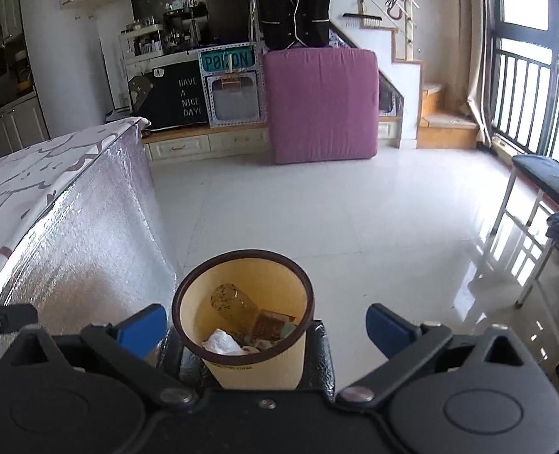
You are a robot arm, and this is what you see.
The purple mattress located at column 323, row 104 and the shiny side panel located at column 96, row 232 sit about 168 centimeters from each other.
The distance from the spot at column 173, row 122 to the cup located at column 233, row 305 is 195 centimeters.
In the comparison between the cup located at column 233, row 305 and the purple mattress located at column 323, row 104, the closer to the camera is the cup.
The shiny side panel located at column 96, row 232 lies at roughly 47 centimeters from the camera.
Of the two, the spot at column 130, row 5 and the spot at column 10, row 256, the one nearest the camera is the spot at column 10, row 256.
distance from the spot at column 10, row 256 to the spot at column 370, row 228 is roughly 144 centimeters
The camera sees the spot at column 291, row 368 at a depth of 52 centimeters.
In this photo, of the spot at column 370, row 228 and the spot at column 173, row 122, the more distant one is the spot at column 173, row 122.
